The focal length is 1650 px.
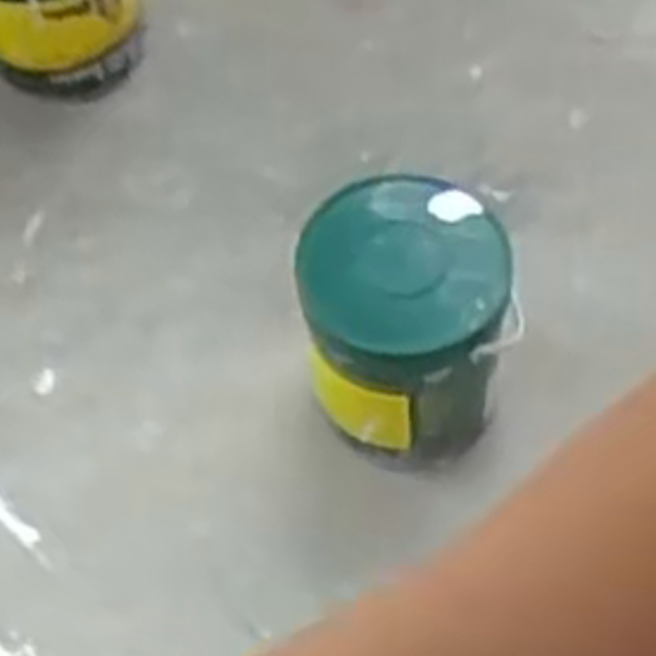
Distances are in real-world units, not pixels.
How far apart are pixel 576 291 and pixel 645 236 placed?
94mm

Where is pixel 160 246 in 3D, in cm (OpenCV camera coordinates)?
(-16.4, -8.0, 167.7)

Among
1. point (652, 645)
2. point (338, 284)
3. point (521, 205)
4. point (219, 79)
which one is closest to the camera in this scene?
point (652, 645)

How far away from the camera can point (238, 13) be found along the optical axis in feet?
6.196

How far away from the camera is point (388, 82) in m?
1.736

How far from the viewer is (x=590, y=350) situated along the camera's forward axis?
1710 mm

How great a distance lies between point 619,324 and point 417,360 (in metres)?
0.430

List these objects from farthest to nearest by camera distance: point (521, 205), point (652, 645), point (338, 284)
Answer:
1. point (521, 205)
2. point (338, 284)
3. point (652, 645)

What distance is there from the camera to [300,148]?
1.770 meters

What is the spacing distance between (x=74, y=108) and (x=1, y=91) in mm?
99

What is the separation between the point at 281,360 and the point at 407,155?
0.940 feet

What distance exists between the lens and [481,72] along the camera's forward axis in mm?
1783

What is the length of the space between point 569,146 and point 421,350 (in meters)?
0.457

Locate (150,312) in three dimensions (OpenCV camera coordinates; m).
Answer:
(-0.173, -0.014, 1.667)

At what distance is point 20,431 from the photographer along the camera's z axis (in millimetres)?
1598

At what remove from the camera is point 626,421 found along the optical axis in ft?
1.283

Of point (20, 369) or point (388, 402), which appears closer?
point (388, 402)

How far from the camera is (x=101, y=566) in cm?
150.6

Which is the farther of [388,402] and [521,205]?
[521,205]

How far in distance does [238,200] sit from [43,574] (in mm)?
445

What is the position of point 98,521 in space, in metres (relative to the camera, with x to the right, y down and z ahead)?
(-0.210, 0.178, 1.535)

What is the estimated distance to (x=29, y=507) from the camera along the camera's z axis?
154.6 centimetres
